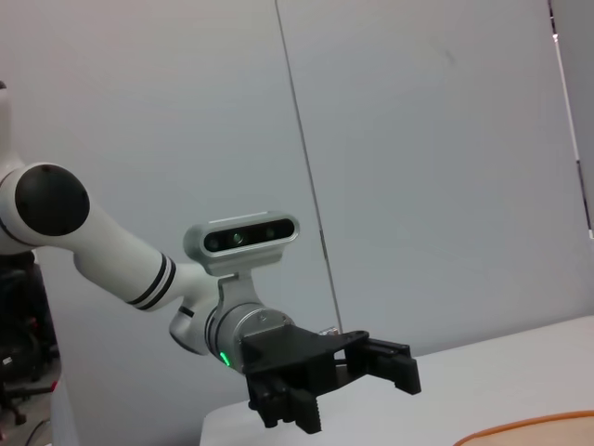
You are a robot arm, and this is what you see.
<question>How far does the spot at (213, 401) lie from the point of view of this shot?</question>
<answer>As far as I can tell, the spot at (213, 401) is 34.2 in from the camera.</answer>
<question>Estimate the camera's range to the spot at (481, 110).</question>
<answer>From where the picture was taken, the spot at (481, 110) is about 34.3 in away.</answer>
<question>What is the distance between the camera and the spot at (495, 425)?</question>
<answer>The depth of the spot at (495, 425) is 26.2 in.</answer>
